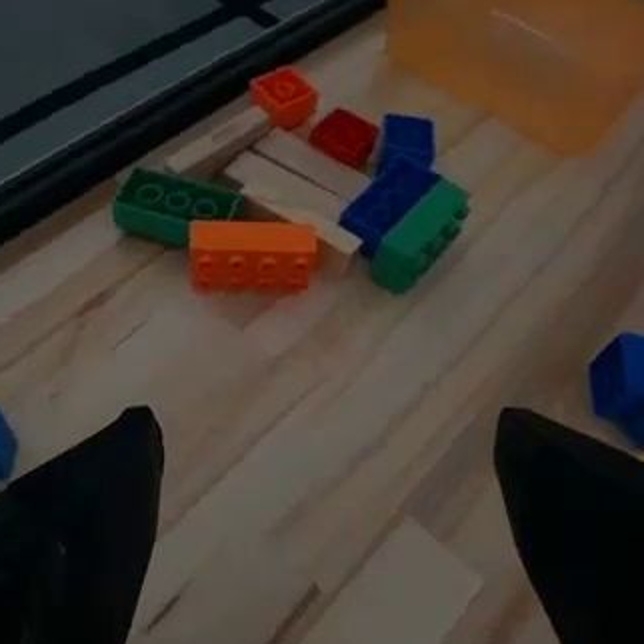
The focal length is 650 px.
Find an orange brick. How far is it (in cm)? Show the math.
Position in the image: (251, 255)
Edge pixels: (191, 256), (317, 256)
Apparent size = 317 − 191 = 126 px
True size ≈ 6.4 cm
Depth = focal length × true size ÷ apparent size = 650 × 6.4 ÷ 126 = 33.0 cm
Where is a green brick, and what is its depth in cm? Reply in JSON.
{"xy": [163, 203], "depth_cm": 35.7}
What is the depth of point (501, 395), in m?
0.327
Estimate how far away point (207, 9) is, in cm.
198.1
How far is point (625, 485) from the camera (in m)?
0.077
